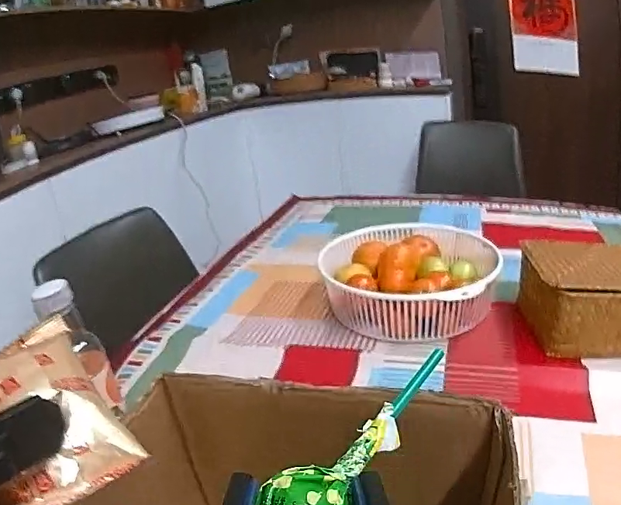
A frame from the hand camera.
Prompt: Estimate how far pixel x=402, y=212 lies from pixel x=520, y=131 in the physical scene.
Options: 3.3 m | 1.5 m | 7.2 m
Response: 1.5 m

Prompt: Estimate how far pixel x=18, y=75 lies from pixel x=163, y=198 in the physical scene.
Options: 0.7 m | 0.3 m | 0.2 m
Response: 0.7 m

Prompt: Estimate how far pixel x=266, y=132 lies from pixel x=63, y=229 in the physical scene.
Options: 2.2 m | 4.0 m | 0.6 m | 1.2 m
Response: 1.2 m

